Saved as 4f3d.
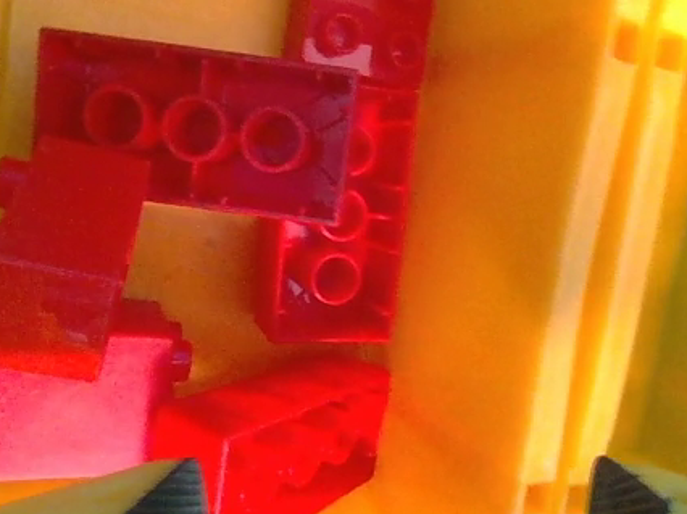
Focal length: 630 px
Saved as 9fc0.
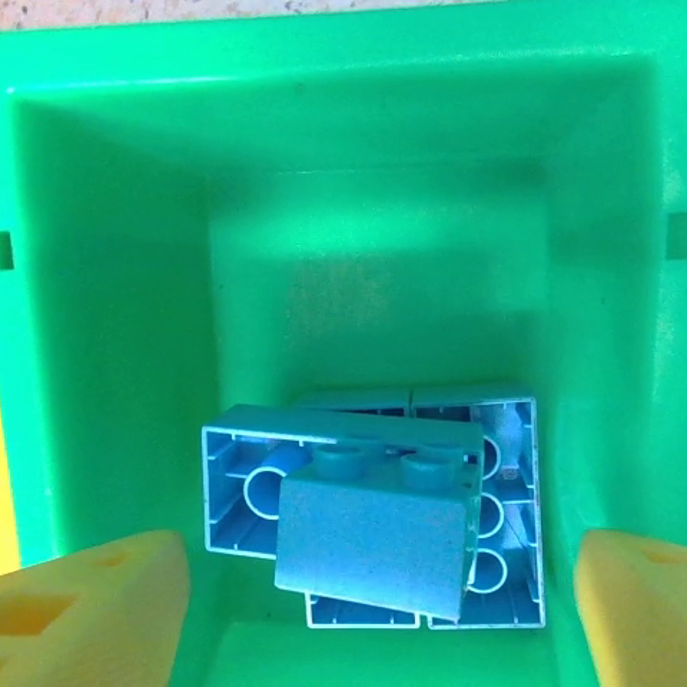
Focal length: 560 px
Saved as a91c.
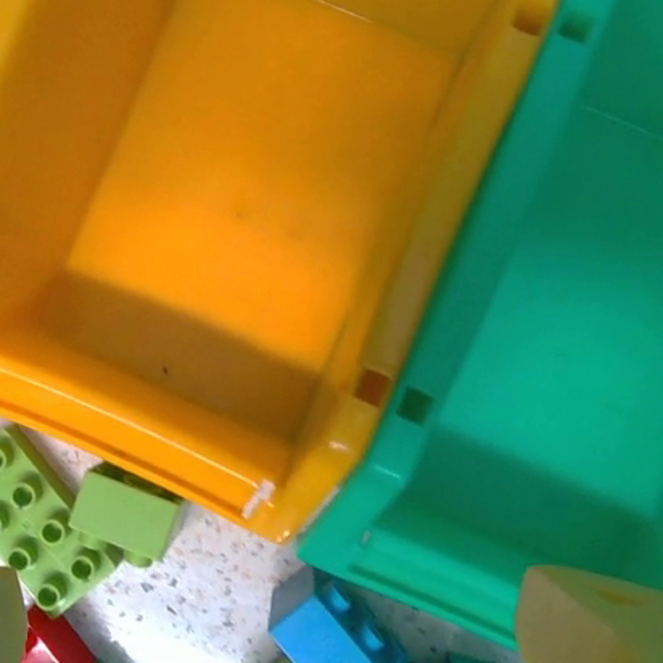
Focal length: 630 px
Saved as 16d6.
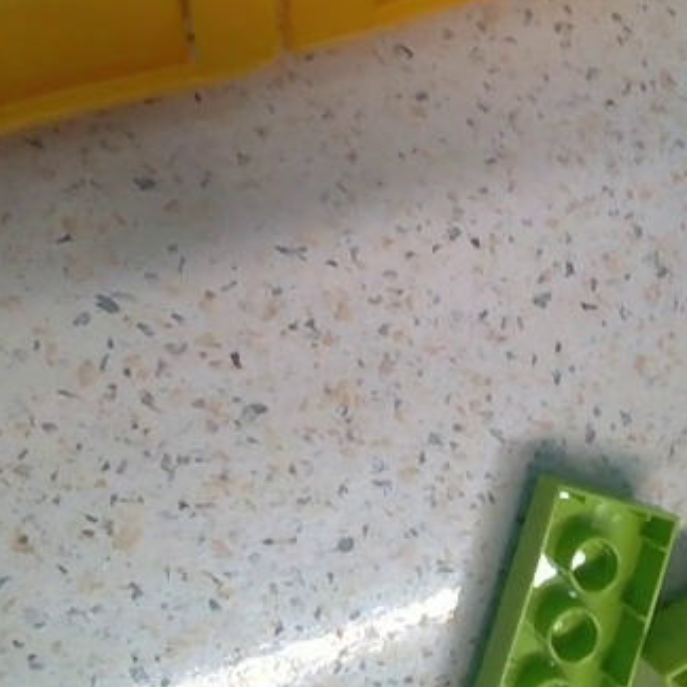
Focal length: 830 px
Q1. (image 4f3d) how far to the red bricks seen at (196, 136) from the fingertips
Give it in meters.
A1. 0.080 m.

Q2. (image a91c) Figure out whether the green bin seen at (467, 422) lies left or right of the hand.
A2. Right.

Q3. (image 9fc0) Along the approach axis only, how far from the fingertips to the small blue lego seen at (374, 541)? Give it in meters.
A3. 0.012 m.

